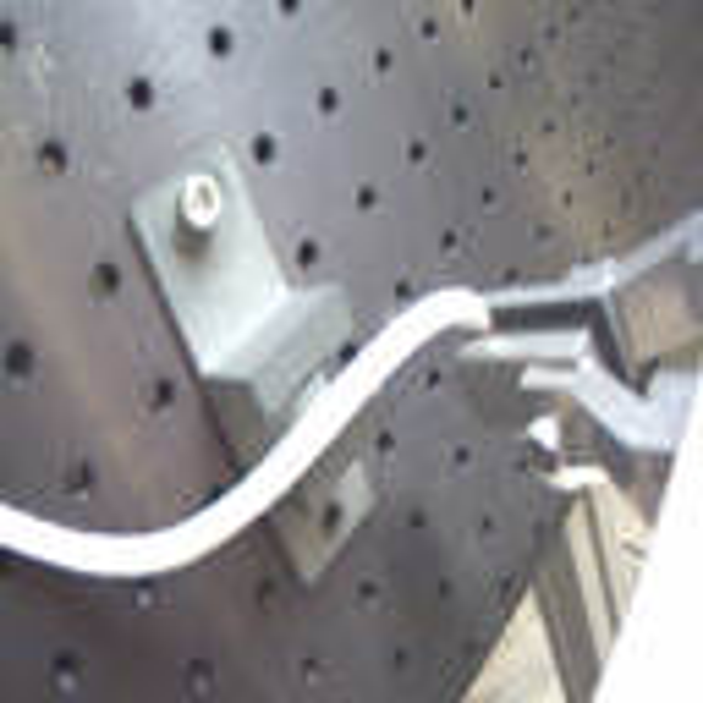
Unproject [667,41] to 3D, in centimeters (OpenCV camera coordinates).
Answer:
(19.8, -15.1, 31.2)

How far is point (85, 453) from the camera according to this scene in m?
0.121

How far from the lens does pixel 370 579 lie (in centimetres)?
17.0

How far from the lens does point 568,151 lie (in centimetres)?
23.4

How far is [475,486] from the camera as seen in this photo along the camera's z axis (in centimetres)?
19.8

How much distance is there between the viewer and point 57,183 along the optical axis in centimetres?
11.6

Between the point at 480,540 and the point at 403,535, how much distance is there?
38 mm

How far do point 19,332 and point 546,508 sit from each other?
0.642 ft

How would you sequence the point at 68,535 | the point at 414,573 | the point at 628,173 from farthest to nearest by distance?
the point at 628,173
the point at 414,573
the point at 68,535

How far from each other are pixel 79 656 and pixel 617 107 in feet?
0.942

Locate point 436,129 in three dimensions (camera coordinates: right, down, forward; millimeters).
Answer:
(26, -57, 185)

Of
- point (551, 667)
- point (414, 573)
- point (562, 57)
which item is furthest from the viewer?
point (551, 667)

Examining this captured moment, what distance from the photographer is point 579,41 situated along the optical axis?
242 mm

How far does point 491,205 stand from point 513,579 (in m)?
0.108

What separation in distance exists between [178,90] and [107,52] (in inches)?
0.77

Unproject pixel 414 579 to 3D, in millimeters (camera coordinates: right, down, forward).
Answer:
(19, 54, 181)

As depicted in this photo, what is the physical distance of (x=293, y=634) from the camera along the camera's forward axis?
0.506 feet

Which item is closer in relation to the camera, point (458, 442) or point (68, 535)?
point (68, 535)

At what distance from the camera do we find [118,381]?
125 millimetres

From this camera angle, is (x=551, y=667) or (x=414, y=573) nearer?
(x=414, y=573)

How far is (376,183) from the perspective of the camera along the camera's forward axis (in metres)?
0.170

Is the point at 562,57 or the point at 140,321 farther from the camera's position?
the point at 562,57

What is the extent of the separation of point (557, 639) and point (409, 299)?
0.676ft
